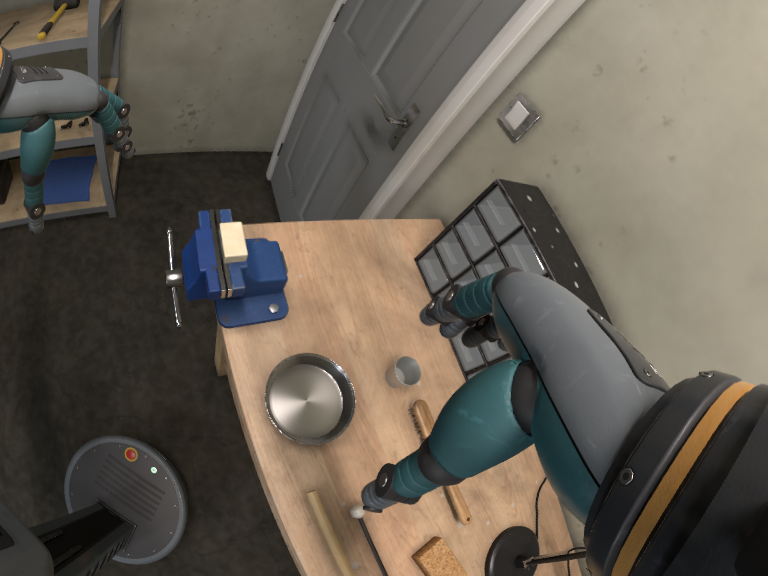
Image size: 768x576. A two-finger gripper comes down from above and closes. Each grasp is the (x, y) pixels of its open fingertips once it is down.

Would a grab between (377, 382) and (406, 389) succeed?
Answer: No

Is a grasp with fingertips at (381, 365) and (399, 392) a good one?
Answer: Yes

